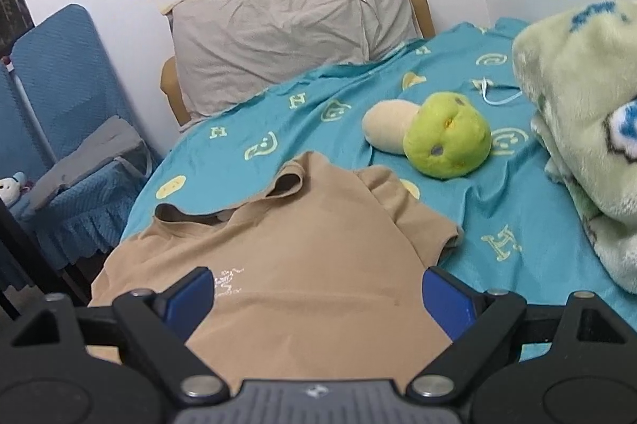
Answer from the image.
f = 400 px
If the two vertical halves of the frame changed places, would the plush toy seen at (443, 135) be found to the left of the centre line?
Yes

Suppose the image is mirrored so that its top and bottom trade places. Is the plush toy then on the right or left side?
Right

